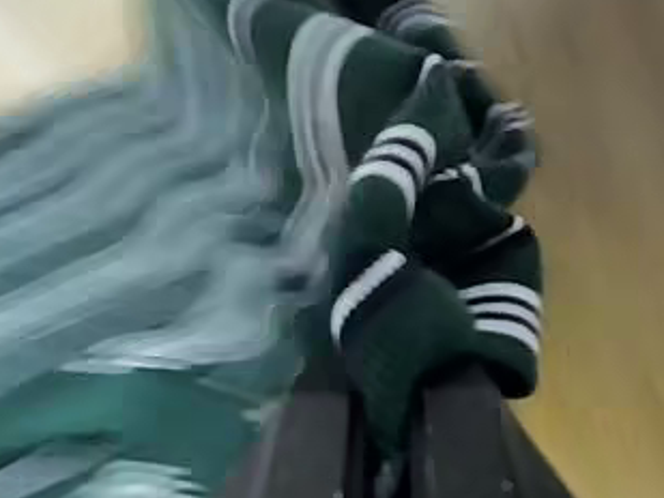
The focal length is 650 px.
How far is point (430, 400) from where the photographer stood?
6.9 centimetres

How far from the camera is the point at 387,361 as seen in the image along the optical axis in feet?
0.241

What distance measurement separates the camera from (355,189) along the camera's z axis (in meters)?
0.094

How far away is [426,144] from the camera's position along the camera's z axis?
100 millimetres

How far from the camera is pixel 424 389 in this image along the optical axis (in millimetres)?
71

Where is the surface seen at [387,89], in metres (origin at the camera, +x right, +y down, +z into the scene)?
(0.010, -0.028, 0.113)

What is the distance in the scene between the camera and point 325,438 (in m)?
0.068

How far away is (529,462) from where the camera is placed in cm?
6.4

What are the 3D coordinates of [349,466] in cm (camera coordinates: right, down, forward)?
(0.2, 2.2, 6.6)

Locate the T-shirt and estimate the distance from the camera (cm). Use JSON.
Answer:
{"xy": [417, 314], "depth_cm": 7.6}

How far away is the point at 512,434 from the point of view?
66mm
